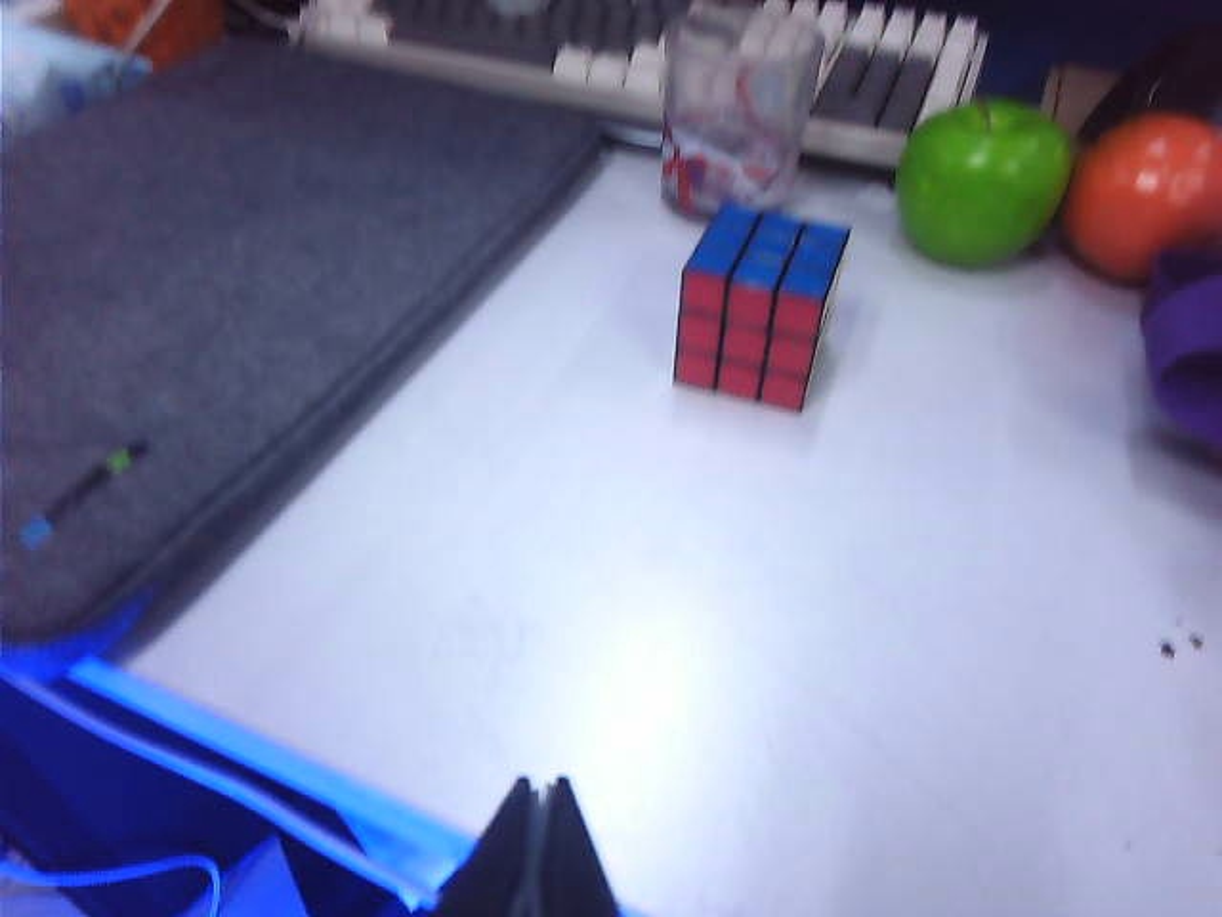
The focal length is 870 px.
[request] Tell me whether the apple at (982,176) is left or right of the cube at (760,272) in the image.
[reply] right
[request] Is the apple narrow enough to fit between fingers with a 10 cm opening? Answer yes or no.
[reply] yes
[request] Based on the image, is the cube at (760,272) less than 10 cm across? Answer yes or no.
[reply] yes
